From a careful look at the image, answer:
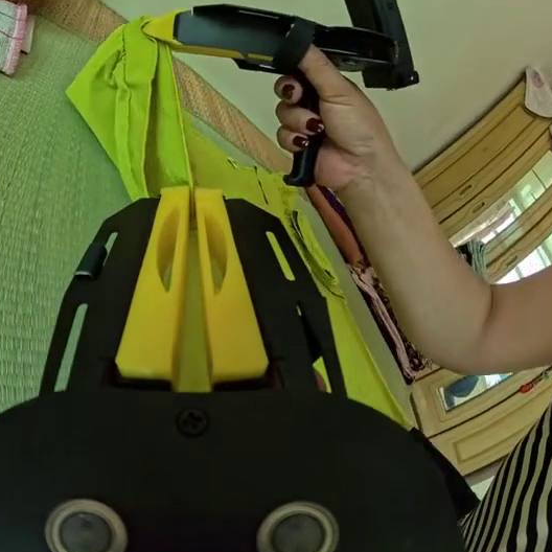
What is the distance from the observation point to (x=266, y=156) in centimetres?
111.6

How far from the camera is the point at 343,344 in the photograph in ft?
2.597

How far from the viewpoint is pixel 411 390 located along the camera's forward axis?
1.308 meters

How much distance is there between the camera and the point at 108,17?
1.662 ft

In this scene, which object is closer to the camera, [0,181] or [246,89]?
[0,181]

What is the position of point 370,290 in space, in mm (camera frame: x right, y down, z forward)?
(436, 76, 1371)

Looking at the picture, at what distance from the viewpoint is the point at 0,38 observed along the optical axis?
0.592 feet

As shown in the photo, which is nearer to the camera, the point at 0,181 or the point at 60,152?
the point at 0,181

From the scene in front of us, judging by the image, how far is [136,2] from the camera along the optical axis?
0.569m

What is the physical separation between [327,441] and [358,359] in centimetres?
84.3

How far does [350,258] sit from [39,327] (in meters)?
1.298

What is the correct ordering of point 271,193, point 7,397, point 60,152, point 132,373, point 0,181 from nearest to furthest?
point 132,373, point 7,397, point 0,181, point 60,152, point 271,193

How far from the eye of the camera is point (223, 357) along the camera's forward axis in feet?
0.234

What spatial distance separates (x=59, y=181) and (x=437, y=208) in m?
2.554

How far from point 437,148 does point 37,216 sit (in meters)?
2.775

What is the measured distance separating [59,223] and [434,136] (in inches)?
100.02

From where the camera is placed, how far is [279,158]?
1286 millimetres

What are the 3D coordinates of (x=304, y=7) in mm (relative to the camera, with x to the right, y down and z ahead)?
(181, -952, 798)

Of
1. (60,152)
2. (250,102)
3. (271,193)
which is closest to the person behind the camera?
(60,152)

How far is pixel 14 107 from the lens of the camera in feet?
0.710

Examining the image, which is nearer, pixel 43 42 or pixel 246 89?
pixel 43 42

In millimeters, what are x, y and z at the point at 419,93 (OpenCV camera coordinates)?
(932, -986, 1465)

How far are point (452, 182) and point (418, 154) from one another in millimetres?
365
